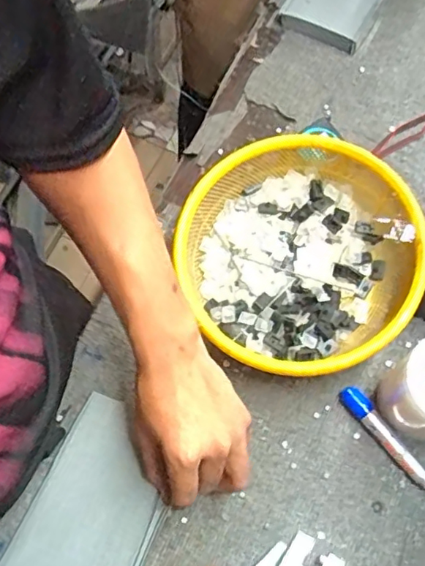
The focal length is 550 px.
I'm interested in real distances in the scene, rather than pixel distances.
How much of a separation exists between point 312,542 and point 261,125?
46.4 centimetres

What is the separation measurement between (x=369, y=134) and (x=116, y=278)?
1.267 feet

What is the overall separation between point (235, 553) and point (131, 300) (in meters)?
0.254

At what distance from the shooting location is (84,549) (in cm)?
47.4

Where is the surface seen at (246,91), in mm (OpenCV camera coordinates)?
(43, -226, 688)

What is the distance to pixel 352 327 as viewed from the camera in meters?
0.545

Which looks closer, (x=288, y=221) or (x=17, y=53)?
(x=17, y=53)

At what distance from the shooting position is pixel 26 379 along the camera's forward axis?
37.5 cm

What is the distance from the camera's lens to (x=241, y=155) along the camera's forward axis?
54.4 centimetres

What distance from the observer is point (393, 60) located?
0.691m

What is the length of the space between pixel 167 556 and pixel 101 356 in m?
0.204

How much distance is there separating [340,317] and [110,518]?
28.8 cm

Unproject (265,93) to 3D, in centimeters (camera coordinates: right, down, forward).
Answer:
(6.5, -22.1, 68.1)

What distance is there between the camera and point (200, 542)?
1.619ft

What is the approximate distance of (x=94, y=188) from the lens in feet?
1.338

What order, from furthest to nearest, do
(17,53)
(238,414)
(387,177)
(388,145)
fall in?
(388,145) > (387,177) > (238,414) > (17,53)

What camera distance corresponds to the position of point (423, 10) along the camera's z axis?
0.724 m

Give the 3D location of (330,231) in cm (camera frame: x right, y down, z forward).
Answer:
(12.1, -4.9, 56.5)

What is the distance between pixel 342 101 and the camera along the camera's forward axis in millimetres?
677

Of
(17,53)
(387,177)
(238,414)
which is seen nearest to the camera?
(17,53)

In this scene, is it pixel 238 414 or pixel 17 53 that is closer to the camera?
pixel 17 53

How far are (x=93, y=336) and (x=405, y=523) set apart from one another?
35.4 cm

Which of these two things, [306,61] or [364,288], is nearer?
[364,288]
